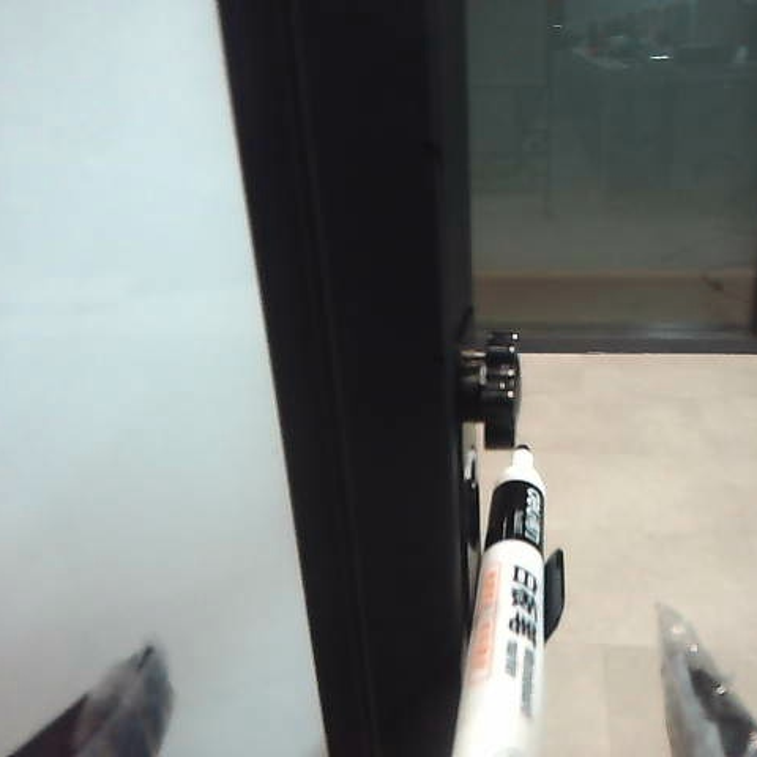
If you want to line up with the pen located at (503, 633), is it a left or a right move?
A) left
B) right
B) right
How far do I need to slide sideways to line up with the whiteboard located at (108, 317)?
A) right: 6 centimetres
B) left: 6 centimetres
B) left: 6 centimetres
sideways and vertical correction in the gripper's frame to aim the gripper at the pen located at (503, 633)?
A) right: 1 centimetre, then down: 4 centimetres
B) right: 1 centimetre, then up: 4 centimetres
A) right: 1 centimetre, then down: 4 centimetres
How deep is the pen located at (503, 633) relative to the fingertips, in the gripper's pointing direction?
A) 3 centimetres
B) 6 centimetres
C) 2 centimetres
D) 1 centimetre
A) 3 centimetres
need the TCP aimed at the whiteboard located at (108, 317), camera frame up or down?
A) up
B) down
A) up
